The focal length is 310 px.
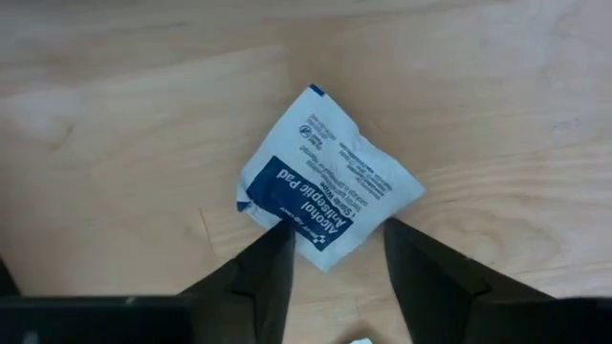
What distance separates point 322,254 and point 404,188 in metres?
0.034

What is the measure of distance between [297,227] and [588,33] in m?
0.098

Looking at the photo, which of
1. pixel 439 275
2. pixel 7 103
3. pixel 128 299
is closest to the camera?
pixel 128 299

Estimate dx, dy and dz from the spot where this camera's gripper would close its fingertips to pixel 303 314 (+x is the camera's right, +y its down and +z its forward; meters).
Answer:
(-0.012, 0.031, 0.001)

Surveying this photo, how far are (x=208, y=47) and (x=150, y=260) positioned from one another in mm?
72

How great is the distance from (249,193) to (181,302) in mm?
61

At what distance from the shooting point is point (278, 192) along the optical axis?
0.093 m

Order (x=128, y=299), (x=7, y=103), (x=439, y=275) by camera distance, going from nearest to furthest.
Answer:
1. (x=128, y=299)
2. (x=439, y=275)
3. (x=7, y=103)

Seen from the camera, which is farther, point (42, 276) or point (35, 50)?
point (42, 276)

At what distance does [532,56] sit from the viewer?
85 mm

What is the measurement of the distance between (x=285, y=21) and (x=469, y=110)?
0.058 meters

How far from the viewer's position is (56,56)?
8.5 cm

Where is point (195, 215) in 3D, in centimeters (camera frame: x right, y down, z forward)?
(-3.6, 1.3, 9.9)

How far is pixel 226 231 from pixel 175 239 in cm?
1.7

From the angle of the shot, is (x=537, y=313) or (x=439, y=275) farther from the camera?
(x=439, y=275)

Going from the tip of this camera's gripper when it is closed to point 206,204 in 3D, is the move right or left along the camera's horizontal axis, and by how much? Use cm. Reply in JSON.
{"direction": "left", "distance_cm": 4.2}

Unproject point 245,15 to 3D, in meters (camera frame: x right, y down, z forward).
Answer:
(-0.017, -0.042, 0.082)

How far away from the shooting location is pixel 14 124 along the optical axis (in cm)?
9.0

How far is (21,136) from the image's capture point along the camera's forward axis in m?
0.092

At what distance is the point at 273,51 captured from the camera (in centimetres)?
8.4

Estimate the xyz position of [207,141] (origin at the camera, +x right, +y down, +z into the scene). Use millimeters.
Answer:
(-30, -10, 92)

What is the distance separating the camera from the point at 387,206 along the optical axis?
0.095 meters

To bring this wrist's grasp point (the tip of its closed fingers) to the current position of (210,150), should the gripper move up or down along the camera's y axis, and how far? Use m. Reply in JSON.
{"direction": "up", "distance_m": 0.026}

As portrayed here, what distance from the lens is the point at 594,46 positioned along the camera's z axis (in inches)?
3.31

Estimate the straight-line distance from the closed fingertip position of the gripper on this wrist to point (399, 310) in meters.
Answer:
0.037

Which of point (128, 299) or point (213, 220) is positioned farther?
point (213, 220)

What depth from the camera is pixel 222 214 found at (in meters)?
0.099
